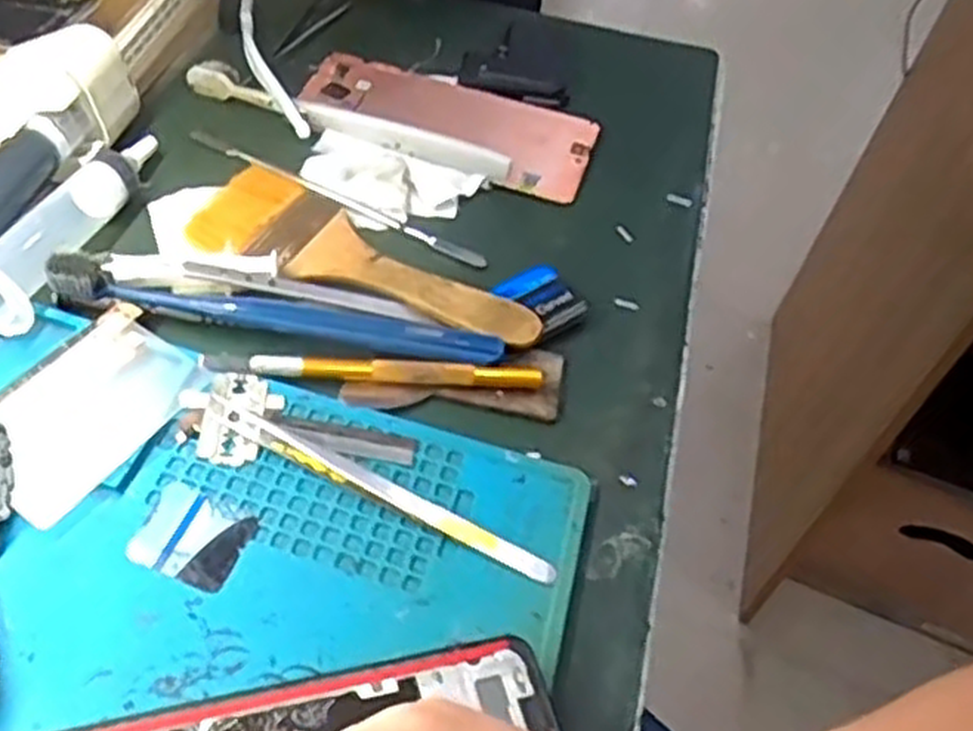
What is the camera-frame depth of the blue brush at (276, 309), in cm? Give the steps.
Opposite edges: (47, 268), (505, 347)
Actual size across the line of sight: about 19.0 cm
Size in pixels = sqrt((505 - 47)^2 + (347 - 268)^2) = 465 px
Focal length: about 920 px
Depth = focal length * actual size / size in pixels = 920 * 19.0 / 465 = 37.6 cm
